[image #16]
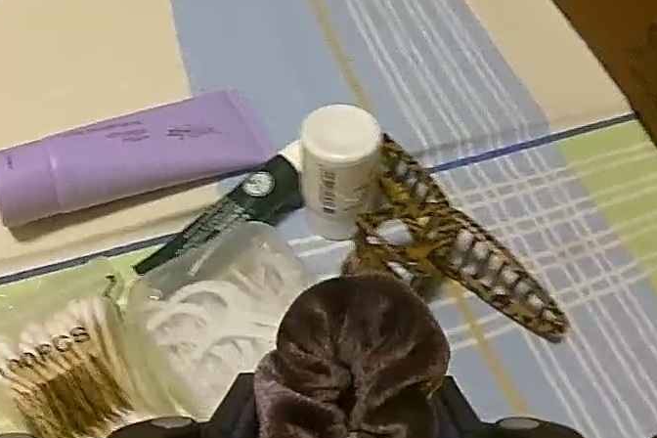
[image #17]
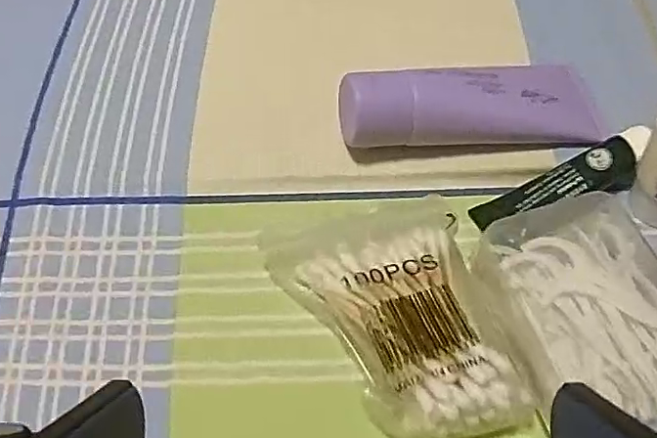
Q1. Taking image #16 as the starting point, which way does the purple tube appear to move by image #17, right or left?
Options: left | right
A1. right

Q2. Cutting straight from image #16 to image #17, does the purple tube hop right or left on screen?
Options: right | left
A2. right

